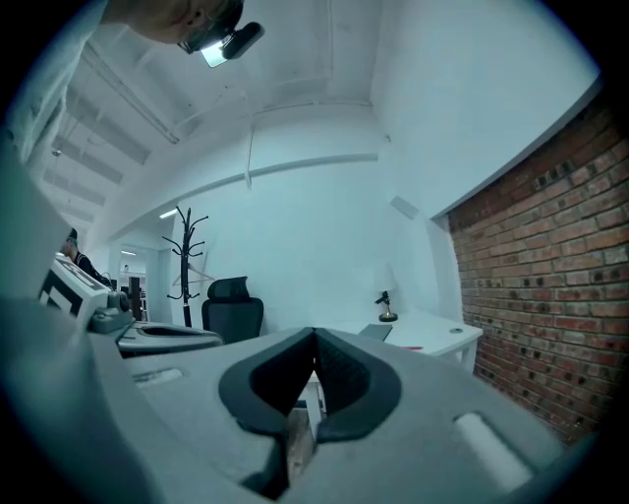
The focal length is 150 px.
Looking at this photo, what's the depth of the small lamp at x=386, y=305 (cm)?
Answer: Approximately 104.0cm.
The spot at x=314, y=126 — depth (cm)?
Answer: Approximately 139.6cm.
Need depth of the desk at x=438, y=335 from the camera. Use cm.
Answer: Approximately 52.0cm.
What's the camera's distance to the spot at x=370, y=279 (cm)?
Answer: Approximately 109.3cm.
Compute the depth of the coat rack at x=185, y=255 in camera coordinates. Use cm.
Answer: Approximately 96.6cm.
